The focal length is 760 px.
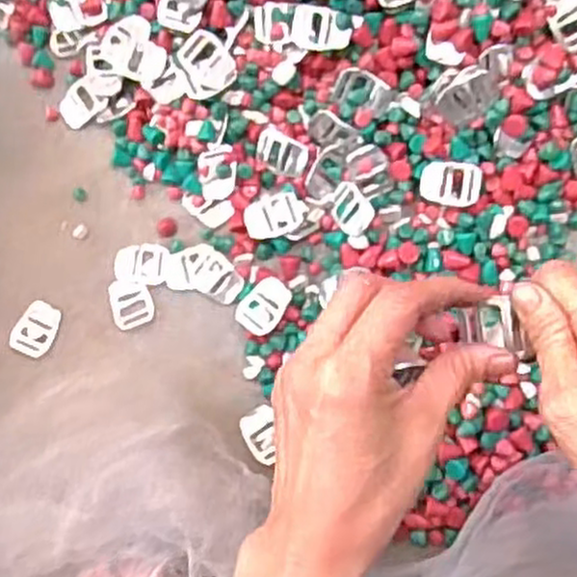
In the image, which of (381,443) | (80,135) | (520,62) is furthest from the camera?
(80,135)

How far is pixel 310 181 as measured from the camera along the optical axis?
1.789 ft

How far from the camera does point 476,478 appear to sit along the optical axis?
507mm

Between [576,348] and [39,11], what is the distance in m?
0.47

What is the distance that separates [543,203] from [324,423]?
0.30 m

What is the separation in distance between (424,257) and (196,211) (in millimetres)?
170

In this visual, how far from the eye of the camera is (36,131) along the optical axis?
1.894 feet

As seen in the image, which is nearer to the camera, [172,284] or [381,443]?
[381,443]

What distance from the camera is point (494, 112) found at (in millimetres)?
512

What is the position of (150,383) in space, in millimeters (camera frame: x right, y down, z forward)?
(-95, 66, 521)

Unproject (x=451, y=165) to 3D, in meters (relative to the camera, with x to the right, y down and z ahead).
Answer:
(0.112, -0.085, 0.523)

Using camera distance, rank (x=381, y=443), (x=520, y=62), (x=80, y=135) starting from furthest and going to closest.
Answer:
(x=80, y=135)
(x=520, y=62)
(x=381, y=443)

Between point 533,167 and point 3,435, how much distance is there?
1.295 ft

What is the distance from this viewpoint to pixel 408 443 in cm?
29.8

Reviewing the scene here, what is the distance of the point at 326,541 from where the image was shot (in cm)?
28.9

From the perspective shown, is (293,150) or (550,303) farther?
(293,150)

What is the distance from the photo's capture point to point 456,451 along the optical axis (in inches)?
20.02

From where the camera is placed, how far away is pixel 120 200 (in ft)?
1.85

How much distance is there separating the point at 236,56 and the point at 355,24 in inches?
3.43

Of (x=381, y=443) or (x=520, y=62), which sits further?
(x=520, y=62)

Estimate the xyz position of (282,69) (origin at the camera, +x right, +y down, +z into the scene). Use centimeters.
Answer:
(-0.4, -15.3, 52.3)

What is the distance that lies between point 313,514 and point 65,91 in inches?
16.39

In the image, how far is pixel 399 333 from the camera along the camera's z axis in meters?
0.30
